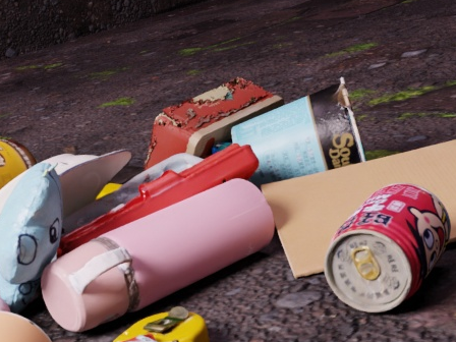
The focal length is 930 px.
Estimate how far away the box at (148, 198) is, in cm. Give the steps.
Edge pixels: (62, 238), (256, 159)
True size ≈ 19.3 cm
Size in pixels = √((256 − 62)² + (238 − 159)²) = 209 px
Depth = focal length × true size ÷ size in pixels = 930 × 19.3 ÷ 209 = 85.9 cm
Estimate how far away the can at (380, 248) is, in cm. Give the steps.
Edge pixels: (426, 190), (348, 305)
True size ≈ 9.8 cm
Size in pixels = √((426 − 348)² + (305 − 190)²) = 139 px
Depth = focal length × true size ÷ size in pixels = 930 × 9.8 ÷ 139 = 65.6 cm
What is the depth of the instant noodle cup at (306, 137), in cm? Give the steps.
Edge pixels: (232, 141), (351, 107)
True size ≈ 12.1 cm
Size in pixels = √((351 − 232)² + (141 − 107)²) = 124 px
Depth = focal length × true size ÷ size in pixels = 930 × 12.1 ÷ 124 = 90.8 cm
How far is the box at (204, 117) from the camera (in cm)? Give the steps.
Edge pixels: (147, 154), (282, 97)
True size ≈ 16.2 cm
Size in pixels = √((282 − 147)² + (154 − 97)²) = 147 px
Depth = focal length × true size ÷ size in pixels = 930 × 16.2 ÷ 147 = 102.5 cm
